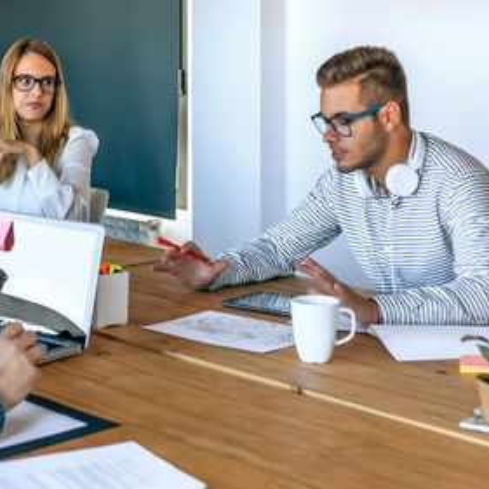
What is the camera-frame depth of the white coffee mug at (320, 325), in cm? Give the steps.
Opposite edges: (321, 294), (321, 364)
Physical size across the line of sight ≈ 12.3 cm
Apparent size = 364 - 294 = 70 px
Focal length ≈ 1270 px
Depth = focal length × physical size / apparent size = 1270 × 12.3 / 70 = 223.2 cm
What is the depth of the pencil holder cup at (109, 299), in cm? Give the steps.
Opposite edges: (112, 273), (110, 326)
Physical size across the line of sight ≈ 10.8 cm
Apparent size = √((112 - 110)² + (326 - 273)²) = 53 px
Depth = focal length × physical size / apparent size = 1270 × 10.8 / 53 = 258.8 cm
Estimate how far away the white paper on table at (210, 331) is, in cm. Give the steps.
Opposite edges: (157, 323), (291, 346)
Physical size across the line of sight ≈ 27.2 cm
Apparent size = √((291 - 157)² + (346 - 323)²) = 136 px
Depth = focal length × physical size / apparent size = 1270 × 27.2 / 136 = 254.0 cm
